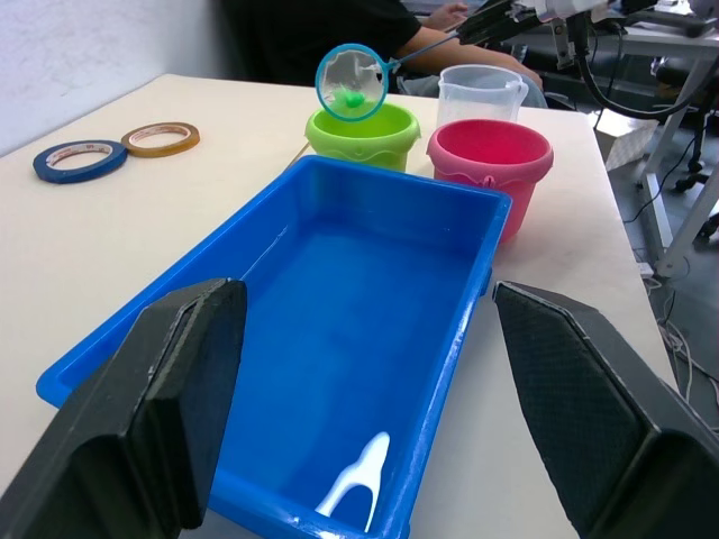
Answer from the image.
Tell me the distance between the camera and the spot at pixel [307, 326]. No need to be exact. -> 31 centimeters
How big is the depth gap between the spot at pixel [109, 83] and the spot at pixel [434, 416]? No need to be exact. -> 53 centimeters
Find which of the spot at pixel [401, 339] and the spot at pixel [53, 163] lies farther from the camera. -> The spot at pixel [53, 163]
Tell which is farther away: the spot at pixel [491, 109] or the spot at pixel [227, 244]. -> The spot at pixel [491, 109]
